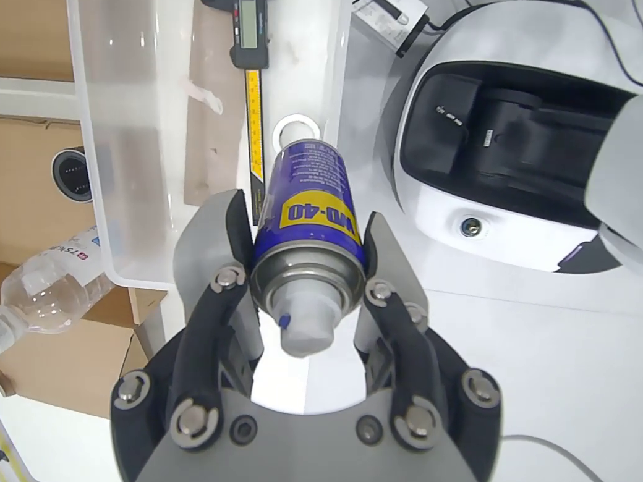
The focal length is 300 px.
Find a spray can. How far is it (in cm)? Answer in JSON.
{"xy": [306, 170], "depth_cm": 14.3}
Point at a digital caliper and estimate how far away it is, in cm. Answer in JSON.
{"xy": [248, 25], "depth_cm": 26.1}
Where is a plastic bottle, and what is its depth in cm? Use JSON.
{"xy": [35, 301], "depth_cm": 21.5}
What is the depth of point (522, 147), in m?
0.698
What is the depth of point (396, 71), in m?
0.909
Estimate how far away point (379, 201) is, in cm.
104.2
